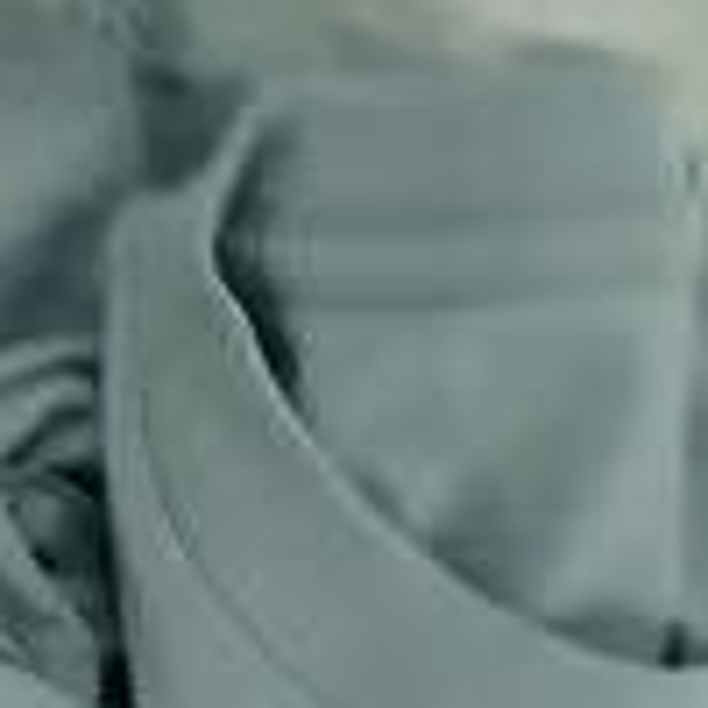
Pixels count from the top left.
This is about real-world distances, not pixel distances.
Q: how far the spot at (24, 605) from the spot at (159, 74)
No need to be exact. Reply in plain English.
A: Looks like 10 centimeters.
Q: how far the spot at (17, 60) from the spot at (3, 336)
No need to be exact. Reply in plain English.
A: Looks like 5 centimeters.
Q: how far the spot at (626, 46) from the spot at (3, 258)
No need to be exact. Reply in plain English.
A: Looks like 13 centimeters.
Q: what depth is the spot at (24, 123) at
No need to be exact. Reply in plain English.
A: The depth is 30 centimeters.
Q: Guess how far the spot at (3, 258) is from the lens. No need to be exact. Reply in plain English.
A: I'd say 30 centimeters.
